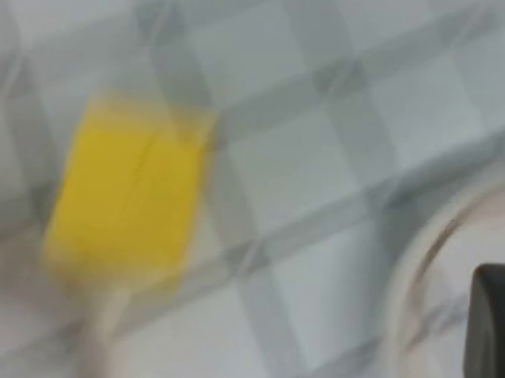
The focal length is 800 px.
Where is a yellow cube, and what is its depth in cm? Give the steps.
Pixel: (123, 216)
Edge pixels: (64, 181), (196, 209)
Size in the image = sqrt((196 - 64)**2 + (209 - 181)**2) = 135 px
Real size ~ 3.5 cm
Distance = focal length * real size / size in the image = 800 * 3.5 / 135 = 20.7 cm
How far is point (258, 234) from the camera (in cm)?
25.0
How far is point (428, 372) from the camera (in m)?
0.239
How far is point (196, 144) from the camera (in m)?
0.219
